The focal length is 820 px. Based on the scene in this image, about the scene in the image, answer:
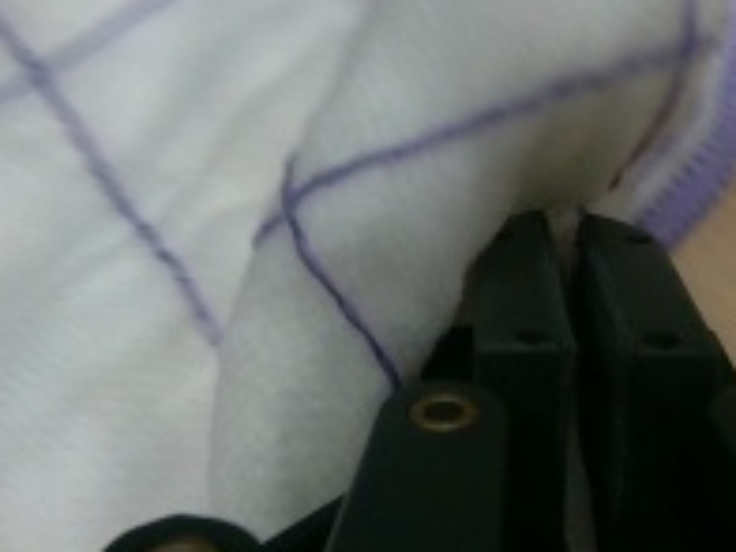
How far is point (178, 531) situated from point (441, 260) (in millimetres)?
43

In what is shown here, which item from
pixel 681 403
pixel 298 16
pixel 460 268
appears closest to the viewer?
pixel 681 403

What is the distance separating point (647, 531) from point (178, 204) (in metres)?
0.08

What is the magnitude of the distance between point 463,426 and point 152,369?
6.0 centimetres

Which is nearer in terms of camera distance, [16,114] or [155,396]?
[155,396]

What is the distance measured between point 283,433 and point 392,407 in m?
0.02

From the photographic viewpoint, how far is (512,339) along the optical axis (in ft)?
0.25

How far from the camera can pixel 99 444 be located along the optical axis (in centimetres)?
11.3

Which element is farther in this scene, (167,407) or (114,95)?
(114,95)

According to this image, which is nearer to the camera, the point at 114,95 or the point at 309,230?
the point at 309,230

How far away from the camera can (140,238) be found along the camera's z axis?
125 millimetres

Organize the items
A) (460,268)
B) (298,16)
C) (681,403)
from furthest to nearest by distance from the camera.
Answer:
(298,16)
(460,268)
(681,403)

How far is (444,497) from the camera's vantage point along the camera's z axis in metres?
0.06

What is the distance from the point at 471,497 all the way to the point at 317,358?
3.4 cm

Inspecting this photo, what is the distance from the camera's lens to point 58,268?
12.4cm

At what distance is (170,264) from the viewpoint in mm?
122

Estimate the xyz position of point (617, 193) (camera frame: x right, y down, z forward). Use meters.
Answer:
(0.033, -0.011, 0.106)

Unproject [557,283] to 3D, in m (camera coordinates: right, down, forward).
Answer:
(0.020, 0.001, 0.086)

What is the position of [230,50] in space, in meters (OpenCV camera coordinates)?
(-0.022, -0.037, 0.137)

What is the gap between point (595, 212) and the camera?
0.338ft

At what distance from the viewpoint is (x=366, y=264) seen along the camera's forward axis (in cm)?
9.4

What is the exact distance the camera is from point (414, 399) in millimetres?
73
